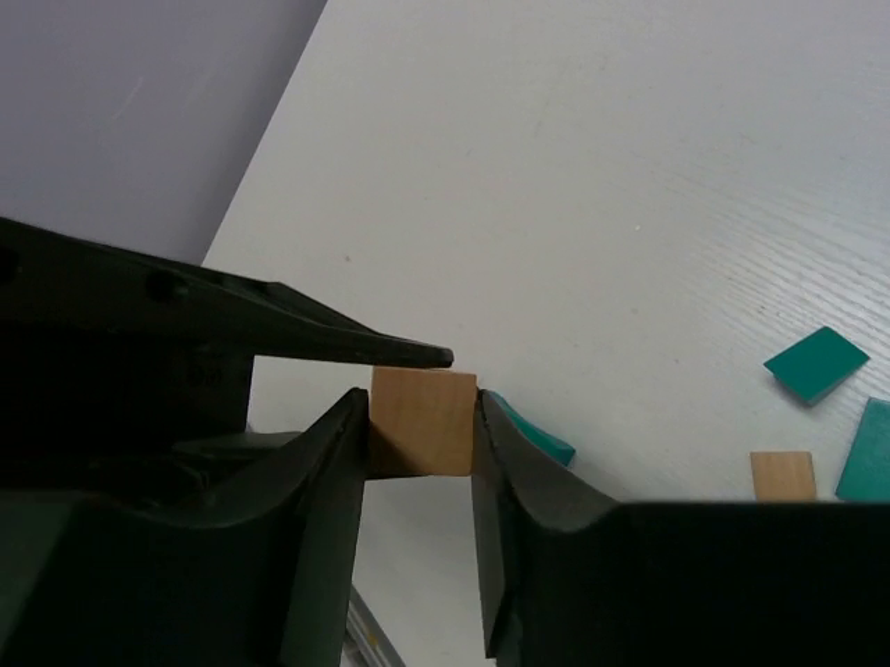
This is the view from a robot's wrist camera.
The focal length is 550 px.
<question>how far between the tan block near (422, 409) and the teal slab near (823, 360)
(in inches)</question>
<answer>9 inches</answer>
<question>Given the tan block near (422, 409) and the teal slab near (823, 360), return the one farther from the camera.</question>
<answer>the teal slab</answer>
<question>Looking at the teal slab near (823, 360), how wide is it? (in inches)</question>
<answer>1 inch</answer>
